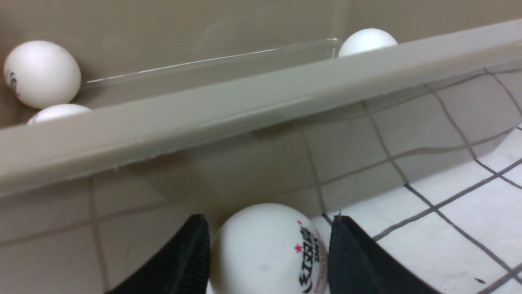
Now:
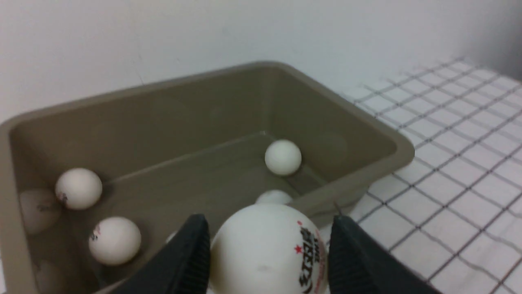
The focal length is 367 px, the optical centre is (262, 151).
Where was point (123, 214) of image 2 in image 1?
hidden
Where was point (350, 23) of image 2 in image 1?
out of view
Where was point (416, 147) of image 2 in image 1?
out of view
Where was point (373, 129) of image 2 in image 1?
out of view
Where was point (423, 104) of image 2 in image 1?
out of view
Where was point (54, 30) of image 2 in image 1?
out of view
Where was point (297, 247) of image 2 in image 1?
moved
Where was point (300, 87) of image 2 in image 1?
out of view
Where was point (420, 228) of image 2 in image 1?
out of view
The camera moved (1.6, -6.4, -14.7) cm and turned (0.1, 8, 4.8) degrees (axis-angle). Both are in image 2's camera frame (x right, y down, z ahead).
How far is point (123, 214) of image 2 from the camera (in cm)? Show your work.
Match in image 1: hidden, so can't triangulate
Depth by eye ≈ 34.4 cm
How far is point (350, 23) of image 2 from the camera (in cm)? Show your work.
Match in image 1: out of view, so can't triangulate
Depth by eye ≈ 49.2 cm
